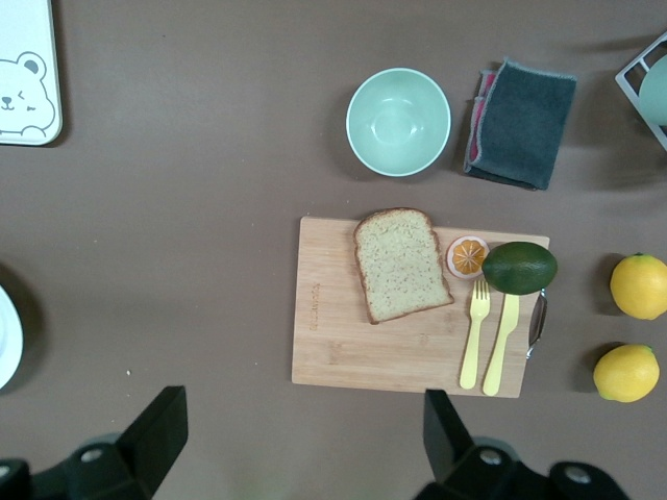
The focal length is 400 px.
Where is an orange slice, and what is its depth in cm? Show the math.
Location: (469, 250)
Opposite edges: (458, 277), (473, 236)
Size in the image = sqrt((473 - 458)^2 + (277 - 236)^2) = 44 px
True size: about 5.8 cm
Distance = focal length * true size / size in the image = 400 * 5.8 / 44 = 52.7 cm
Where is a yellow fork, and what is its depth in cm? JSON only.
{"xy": [480, 304], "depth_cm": 53.9}
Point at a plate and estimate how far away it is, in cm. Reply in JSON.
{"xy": [10, 323], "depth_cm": 53.4}
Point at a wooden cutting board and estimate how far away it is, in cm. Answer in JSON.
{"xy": [411, 353], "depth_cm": 56.6}
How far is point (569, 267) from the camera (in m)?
0.551
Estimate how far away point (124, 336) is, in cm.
57.5
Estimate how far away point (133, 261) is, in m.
0.553
